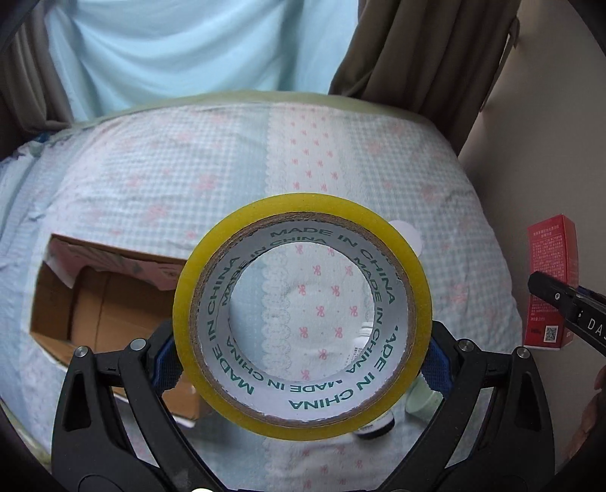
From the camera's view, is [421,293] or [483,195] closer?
[421,293]

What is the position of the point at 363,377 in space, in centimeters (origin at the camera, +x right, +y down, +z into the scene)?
(2.6, 6.3, 8.6)

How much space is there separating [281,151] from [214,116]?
8.19 inches

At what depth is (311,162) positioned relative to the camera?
1.372 ft

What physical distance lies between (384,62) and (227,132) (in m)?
0.424

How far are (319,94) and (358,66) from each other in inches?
5.43

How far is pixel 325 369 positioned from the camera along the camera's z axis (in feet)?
0.836

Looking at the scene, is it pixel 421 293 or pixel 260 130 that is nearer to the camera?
pixel 421 293

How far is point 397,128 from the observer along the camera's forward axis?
513mm

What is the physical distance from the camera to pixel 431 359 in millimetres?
73

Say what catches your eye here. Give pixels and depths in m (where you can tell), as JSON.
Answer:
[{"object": "bed", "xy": [159, 170], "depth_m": 0.379}, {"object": "open cardboard box", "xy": [106, 303]}]

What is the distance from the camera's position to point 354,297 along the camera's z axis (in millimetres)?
305

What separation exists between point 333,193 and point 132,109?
64.0 cm

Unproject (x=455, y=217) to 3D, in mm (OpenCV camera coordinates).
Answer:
(307, -32, 399)

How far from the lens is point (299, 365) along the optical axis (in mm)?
255

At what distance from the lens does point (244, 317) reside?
0.911ft

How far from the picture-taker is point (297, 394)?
0.282ft

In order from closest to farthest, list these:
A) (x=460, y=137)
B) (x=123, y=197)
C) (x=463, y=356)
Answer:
1. (x=463, y=356)
2. (x=123, y=197)
3. (x=460, y=137)
